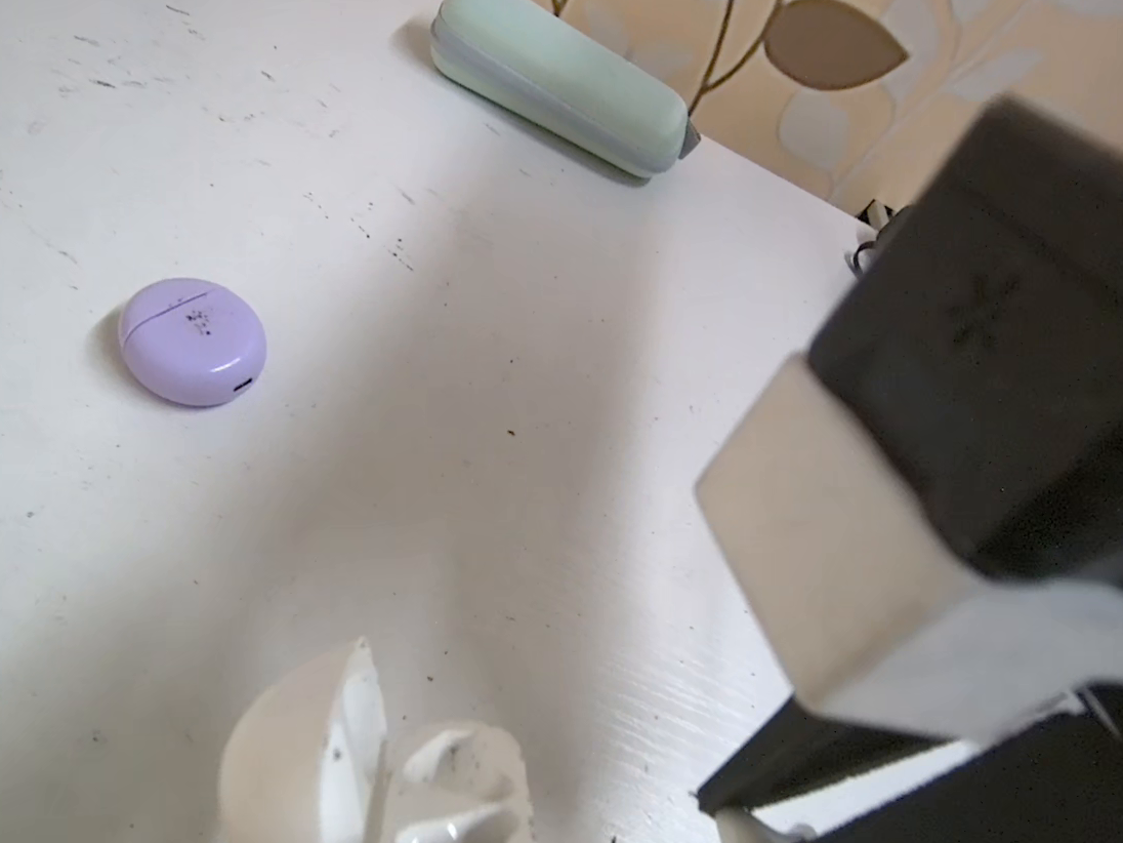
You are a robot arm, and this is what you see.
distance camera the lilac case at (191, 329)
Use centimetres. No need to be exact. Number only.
24
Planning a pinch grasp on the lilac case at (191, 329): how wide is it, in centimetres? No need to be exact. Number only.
5
